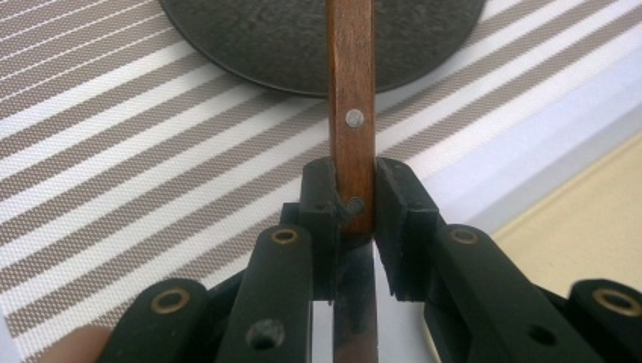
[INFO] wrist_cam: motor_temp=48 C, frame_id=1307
1. How far does the camera sit from the wooden handle near x=352, y=114 in centimeters?
approximately 9.7 centimetres
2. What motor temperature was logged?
48 C
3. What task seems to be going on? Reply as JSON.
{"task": "holding a knife-like utensil with a gripper"}
4. Is pixel x=270, y=224 more in the foreground than the blade near x=353, y=301? (Y/N)
N
5. What's the depth to pixel x=65, y=89 in centimeters?
approximately 19.0 centimetres
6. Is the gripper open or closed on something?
The gripper is closed on a wooden handle.
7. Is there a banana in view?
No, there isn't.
